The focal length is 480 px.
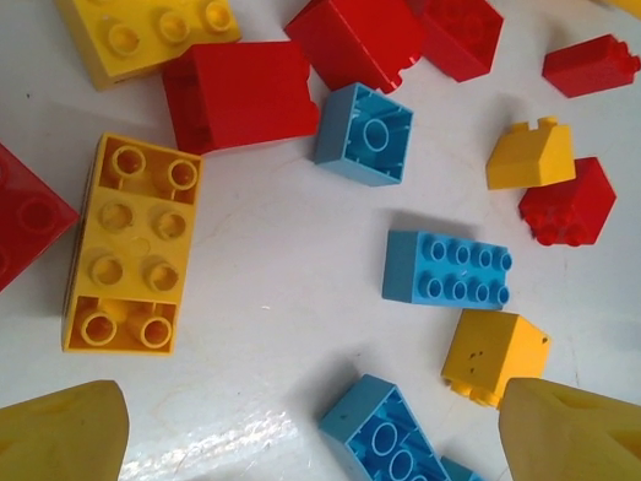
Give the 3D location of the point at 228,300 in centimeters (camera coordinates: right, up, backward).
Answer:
(-3.4, -2.2, -17.9)

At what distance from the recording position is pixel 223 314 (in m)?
0.178

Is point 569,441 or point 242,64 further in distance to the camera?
point 242,64

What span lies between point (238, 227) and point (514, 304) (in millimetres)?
176

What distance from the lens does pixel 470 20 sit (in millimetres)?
223

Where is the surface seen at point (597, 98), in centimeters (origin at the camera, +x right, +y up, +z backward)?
(18.9, 9.7, -33.0)

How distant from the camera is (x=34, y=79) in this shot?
14.2 centimetres

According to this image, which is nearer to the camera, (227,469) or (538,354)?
(227,469)

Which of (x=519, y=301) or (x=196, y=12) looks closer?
(x=196, y=12)

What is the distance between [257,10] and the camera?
184mm

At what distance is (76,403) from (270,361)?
0.113m

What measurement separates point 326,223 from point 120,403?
12.4 cm

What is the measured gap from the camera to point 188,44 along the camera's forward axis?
0.149m

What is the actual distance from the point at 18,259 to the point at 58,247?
0.86 inches

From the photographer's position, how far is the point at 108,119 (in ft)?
0.505

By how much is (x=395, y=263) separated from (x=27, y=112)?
152mm

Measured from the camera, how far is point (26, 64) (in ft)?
0.460

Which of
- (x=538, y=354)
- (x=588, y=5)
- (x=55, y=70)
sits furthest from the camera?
(x=588, y=5)

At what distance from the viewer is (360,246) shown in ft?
0.703

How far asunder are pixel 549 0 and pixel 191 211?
273mm

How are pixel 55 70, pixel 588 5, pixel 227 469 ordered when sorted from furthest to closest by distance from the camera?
pixel 588 5, pixel 227 469, pixel 55 70

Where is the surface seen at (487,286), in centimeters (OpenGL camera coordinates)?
(7.8, -2.1, -22.8)

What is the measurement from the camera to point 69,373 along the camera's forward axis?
0.489 feet
